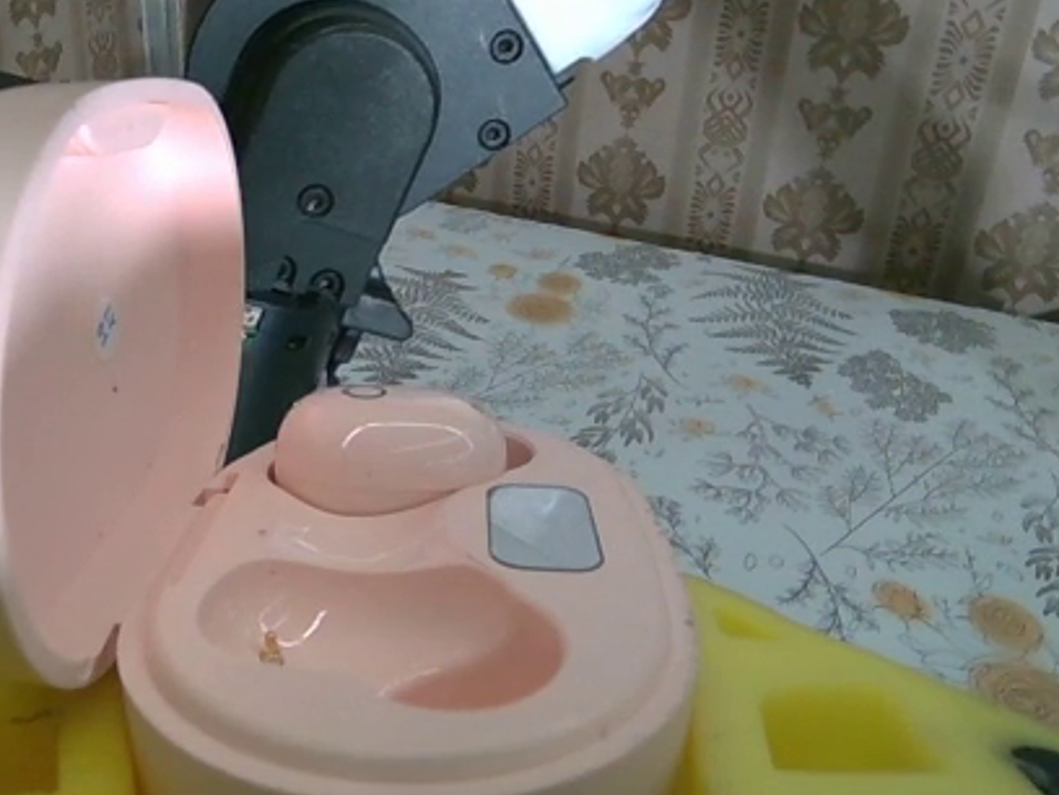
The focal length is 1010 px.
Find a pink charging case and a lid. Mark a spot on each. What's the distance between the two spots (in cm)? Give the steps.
Pink charging case: pixel (419, 661), depth ≈ 6.8 cm
Lid: pixel (42, 375), depth ≈ 6.5 cm
Offset across the image ≈ 3.1 cm
Depth offset = 6.8 - 6.5 = 0.3 cm
Straight-line distance = √(offset across the image² + depth offset²) = √(3.1² + 0.3²) = 3.1 cm
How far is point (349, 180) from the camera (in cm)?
18.7
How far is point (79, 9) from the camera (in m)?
0.797
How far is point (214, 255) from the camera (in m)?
0.096
